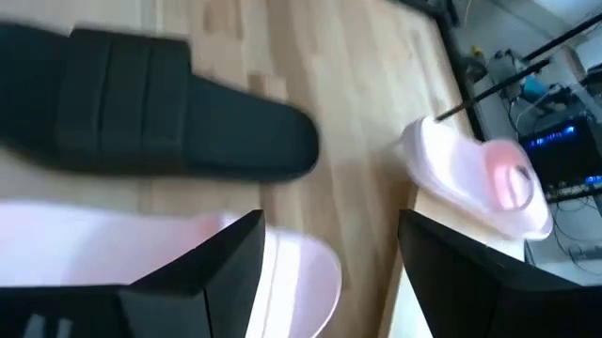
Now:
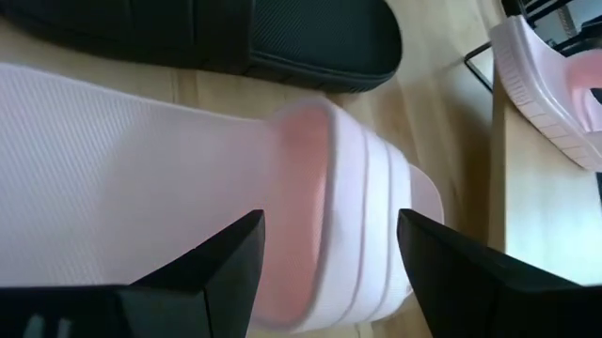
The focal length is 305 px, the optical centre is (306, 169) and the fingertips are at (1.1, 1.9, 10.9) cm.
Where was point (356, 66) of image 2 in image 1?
[279, 165]
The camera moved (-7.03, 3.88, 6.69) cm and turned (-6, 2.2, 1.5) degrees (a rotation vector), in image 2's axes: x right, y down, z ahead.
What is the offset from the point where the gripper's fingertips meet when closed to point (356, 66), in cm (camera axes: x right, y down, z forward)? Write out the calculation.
In image 1: (279, 165)
Lens distortion: small
Without the rotation = (279, 165) rotated by (6, -2.2, -1.5) degrees = (266, 134)
Shift in x = 266 - 356 = -90 px
Pixels from centre = 266 - 306 = -40 px
Depth = (focal length * move right - pixels from centre * move ahead) / shift = (305 * (-7.03) - (-40) * 6.69) / (-90) = (-2144.15 - (-267.6)) / (-90) = -1876.55 / (-90) = 20.9 cm
Right of the camera = (x - centre x) * depth / focal length = (356 - 306) * 20.9 / 305 = 3.4 cm
Down from the camera = (y - centre y) * depth / focal length = (66 - 169) * 20.9 / 305 = -7.1 cm
Offset = (right, down, depth) - fingertips = (3.4, -7.1, 20.9) - (1.1, 1.9, 10.9) = (2.3, -9.0, 10.0) cm
Between the fingers? no
